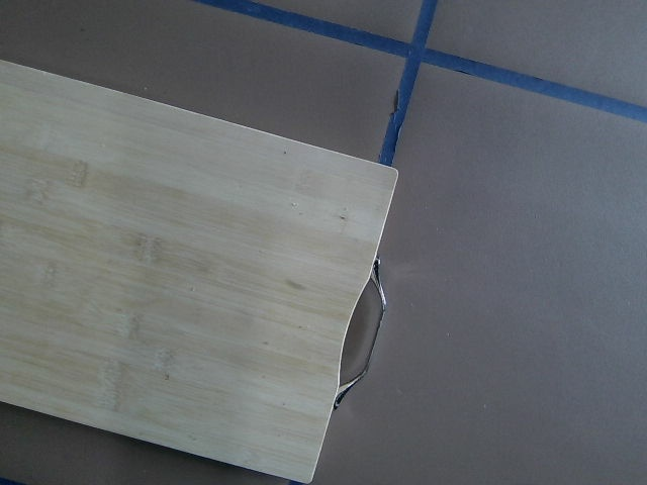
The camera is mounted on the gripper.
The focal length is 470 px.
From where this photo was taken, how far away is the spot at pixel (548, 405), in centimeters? 35.5 cm.
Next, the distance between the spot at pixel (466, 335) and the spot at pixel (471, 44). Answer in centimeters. 21.4 cm.
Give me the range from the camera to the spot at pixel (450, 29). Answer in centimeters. 33.8 cm.
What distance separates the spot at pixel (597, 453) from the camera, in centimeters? 35.6 cm.
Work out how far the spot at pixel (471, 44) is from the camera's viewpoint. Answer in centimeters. 33.8 cm.
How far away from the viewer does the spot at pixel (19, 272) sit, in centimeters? 33.9 cm.
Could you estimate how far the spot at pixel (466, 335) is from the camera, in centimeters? 35.2 cm.
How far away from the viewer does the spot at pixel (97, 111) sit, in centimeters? 33.2 cm.
